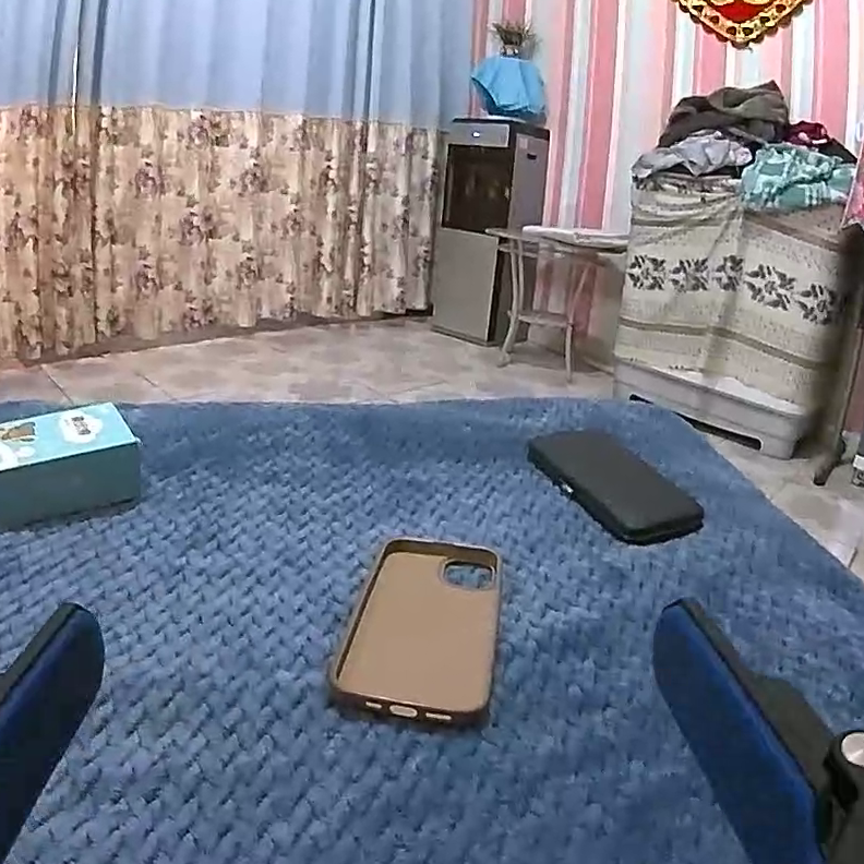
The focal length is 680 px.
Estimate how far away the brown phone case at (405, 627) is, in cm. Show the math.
Physical size ~ 8.0 cm
Opposite edges: (351, 617), (498, 645)
Apparent size = sqrt((498 - 351)**2 + (645 - 617)**2) = 150 px
Distance = focal length * physical size / apparent size = 680 * 8.0 / 150 = 36.3 cm
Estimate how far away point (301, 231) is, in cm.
285.1
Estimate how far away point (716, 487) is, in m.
0.512
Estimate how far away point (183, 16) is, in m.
2.168
